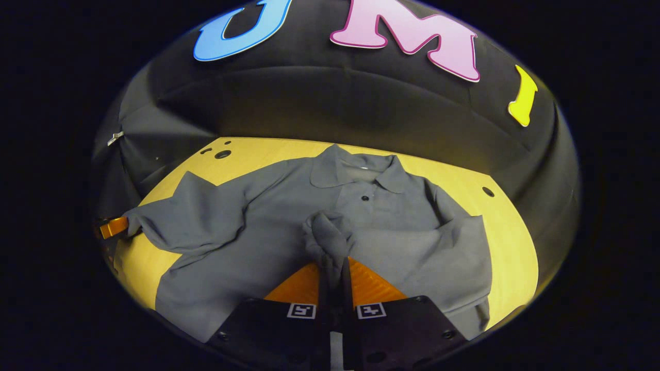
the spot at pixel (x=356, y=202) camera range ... 287 millimetres
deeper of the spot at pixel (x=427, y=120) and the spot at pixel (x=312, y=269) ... The spot at pixel (x=427, y=120)
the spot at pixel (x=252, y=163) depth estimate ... 361 millimetres
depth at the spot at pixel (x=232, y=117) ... 382 millimetres
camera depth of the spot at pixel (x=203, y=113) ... 354 millimetres
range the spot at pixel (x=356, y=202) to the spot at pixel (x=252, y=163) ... 264 millimetres
